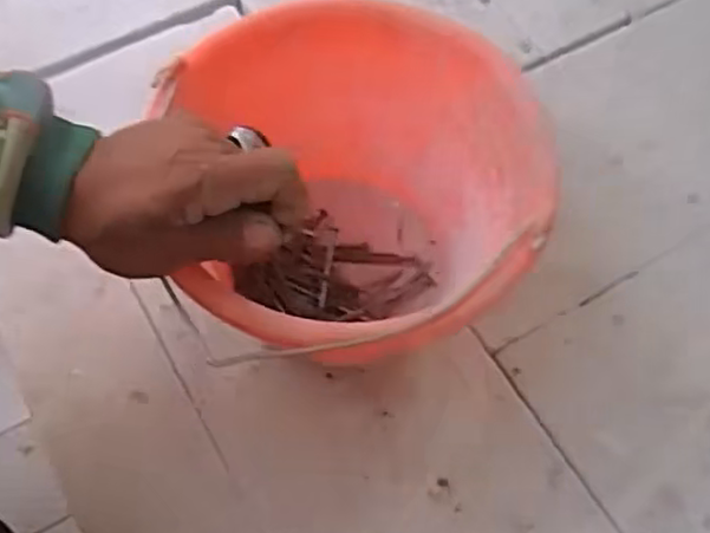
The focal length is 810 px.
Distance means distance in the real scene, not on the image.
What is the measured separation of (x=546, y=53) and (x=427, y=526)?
420 millimetres

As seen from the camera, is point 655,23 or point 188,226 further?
point 655,23

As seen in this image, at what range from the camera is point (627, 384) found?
585 mm

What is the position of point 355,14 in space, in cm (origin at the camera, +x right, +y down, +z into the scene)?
(-0.1, -16.0, 50.9)

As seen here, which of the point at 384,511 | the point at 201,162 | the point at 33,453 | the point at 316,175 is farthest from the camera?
the point at 33,453

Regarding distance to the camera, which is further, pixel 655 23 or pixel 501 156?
pixel 655 23

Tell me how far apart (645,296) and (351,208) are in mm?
230

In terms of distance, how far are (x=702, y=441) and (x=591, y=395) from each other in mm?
75

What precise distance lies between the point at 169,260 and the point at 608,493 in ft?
1.089

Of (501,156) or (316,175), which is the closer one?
(501,156)

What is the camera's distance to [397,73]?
52.0 centimetres

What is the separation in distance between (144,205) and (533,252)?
0.210 m

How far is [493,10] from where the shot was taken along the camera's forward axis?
0.745 m

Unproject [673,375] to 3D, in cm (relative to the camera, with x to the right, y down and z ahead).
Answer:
(22.5, 7.7, 59.0)

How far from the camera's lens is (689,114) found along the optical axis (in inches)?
27.44

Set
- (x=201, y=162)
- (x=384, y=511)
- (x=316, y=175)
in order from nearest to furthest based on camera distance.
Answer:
1. (x=201, y=162)
2. (x=384, y=511)
3. (x=316, y=175)

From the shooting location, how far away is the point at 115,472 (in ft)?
1.742

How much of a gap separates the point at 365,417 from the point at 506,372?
0.345ft

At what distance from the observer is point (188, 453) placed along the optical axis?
1.784 feet

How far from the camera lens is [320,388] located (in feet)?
1.862

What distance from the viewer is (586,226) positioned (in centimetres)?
63.4

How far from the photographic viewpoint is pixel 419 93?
1.729 feet

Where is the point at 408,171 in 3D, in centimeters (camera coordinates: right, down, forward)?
(3.7, -6.7, 57.6)
